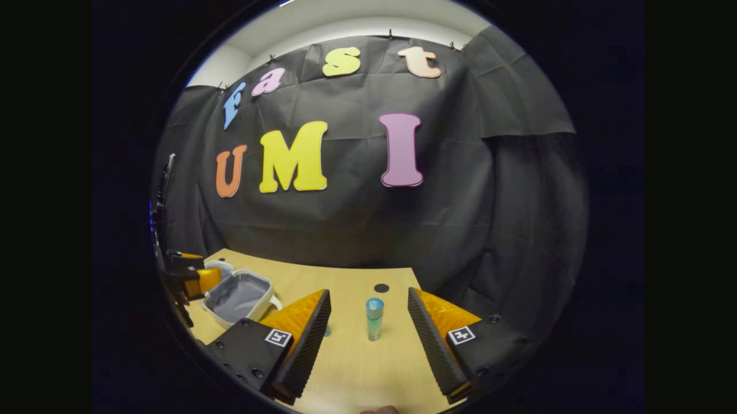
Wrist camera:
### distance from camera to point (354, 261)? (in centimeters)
approximately 74.0 centimeters

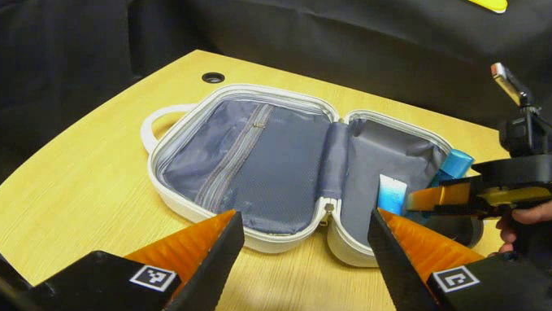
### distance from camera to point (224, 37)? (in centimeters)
approximately 62.7 centimeters

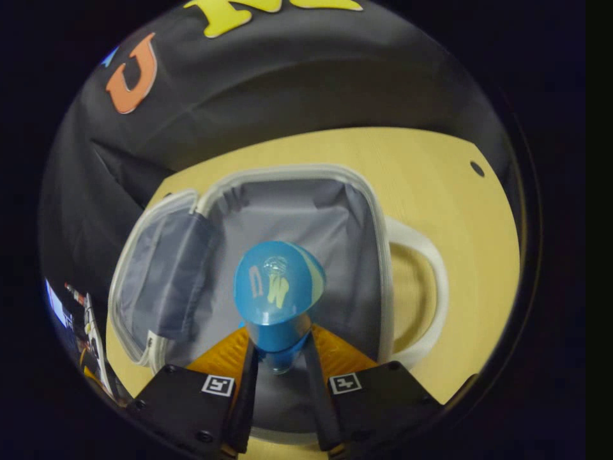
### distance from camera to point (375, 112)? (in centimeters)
approximately 36.9 centimeters

